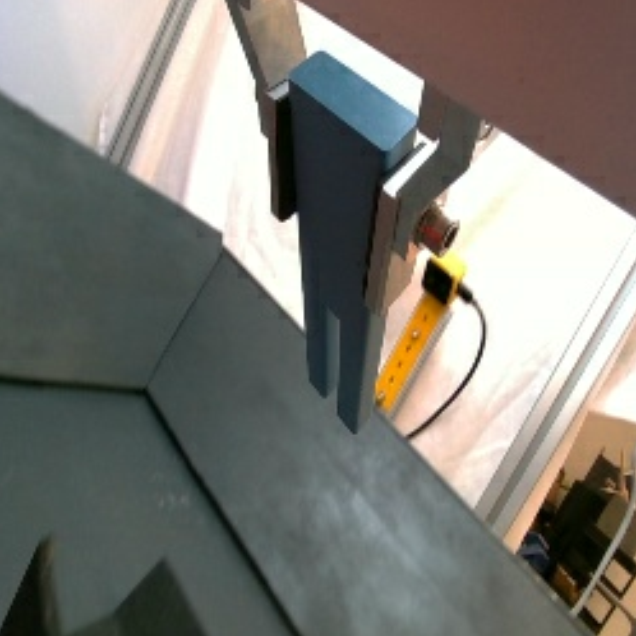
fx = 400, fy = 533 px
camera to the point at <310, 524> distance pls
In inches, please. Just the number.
16.3
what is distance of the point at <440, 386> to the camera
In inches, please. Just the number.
22.4
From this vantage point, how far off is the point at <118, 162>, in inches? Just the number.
35.6
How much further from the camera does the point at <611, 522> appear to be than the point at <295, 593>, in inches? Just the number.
111.8
